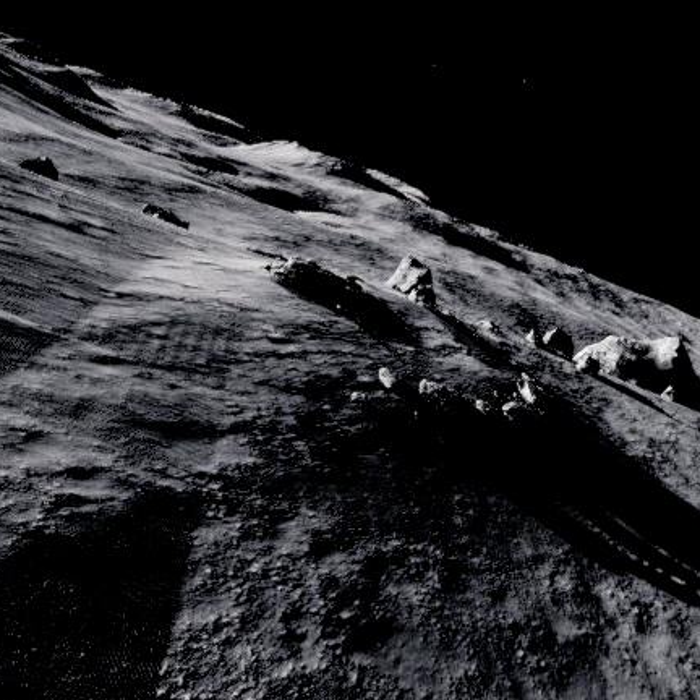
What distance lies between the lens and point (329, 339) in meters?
18.8

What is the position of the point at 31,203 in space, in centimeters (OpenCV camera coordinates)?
(-1150, -536, 2040)

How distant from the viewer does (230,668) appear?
21.9 feet

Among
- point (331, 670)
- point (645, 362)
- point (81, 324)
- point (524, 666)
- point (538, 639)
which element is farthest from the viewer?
point (645, 362)

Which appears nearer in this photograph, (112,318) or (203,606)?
(203,606)

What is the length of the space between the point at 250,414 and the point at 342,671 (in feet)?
22.9

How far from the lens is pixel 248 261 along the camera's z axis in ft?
87.1

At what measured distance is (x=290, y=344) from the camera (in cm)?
1744

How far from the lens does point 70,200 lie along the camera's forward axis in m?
23.8

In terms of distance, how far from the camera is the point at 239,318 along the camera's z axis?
17707 mm

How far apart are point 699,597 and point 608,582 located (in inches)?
140

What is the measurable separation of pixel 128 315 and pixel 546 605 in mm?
12912

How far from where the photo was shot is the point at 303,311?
2037cm

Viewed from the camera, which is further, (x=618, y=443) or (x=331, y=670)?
(x=618, y=443)

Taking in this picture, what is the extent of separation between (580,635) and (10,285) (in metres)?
15.5

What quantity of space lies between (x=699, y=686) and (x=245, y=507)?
1044cm

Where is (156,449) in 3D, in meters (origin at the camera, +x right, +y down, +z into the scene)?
(-3.62, 1.91, 10.34)

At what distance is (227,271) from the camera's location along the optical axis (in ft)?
70.9

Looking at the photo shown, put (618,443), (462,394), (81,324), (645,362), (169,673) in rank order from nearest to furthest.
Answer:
(169,673) < (81,324) < (462,394) < (618,443) < (645,362)

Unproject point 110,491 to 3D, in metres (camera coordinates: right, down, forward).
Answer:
(-3.64, 2.20, 8.49)

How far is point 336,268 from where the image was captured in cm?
6537

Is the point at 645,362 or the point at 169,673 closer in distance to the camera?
the point at 169,673

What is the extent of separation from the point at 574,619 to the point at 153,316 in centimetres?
1329
